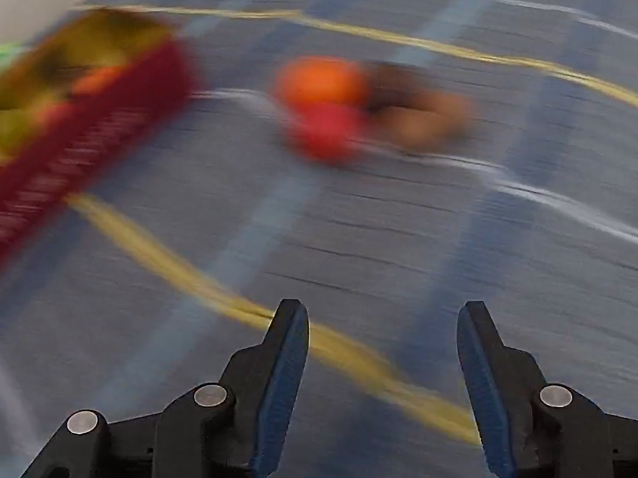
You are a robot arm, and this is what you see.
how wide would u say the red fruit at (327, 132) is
about 3.5 cm

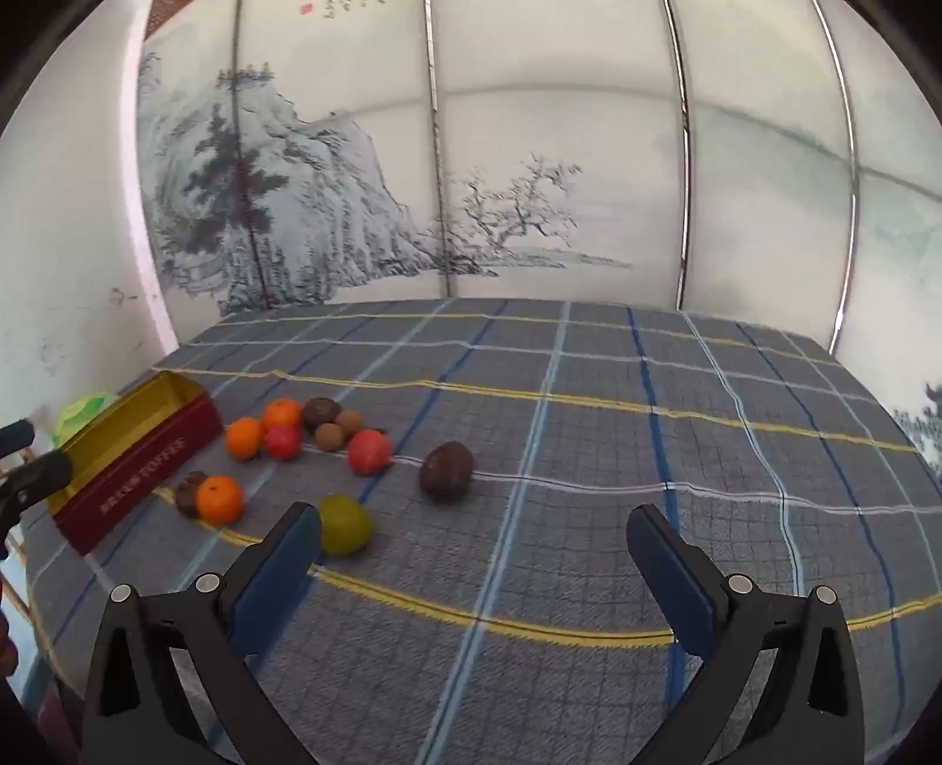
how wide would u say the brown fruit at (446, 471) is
about 3.5 cm

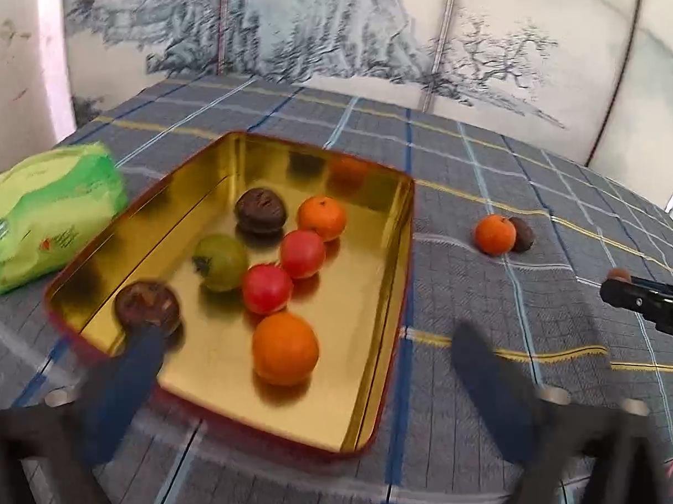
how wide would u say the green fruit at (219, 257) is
about 3.5 cm

